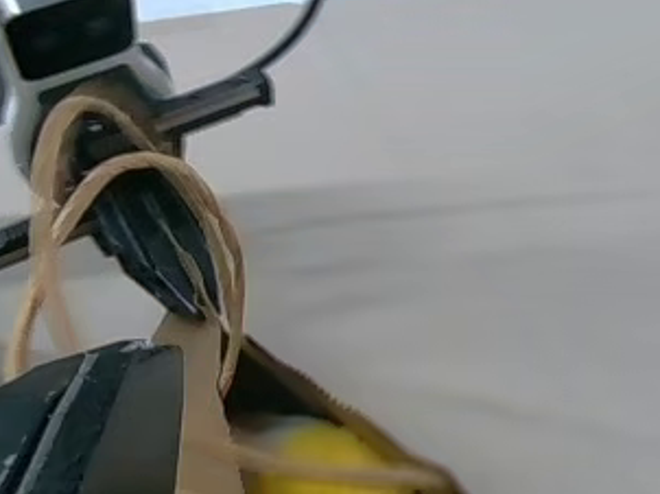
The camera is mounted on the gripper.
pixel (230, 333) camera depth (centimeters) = 27.2
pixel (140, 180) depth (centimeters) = 29.7
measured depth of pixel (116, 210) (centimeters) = 29.2
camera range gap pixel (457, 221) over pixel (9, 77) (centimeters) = 20.6
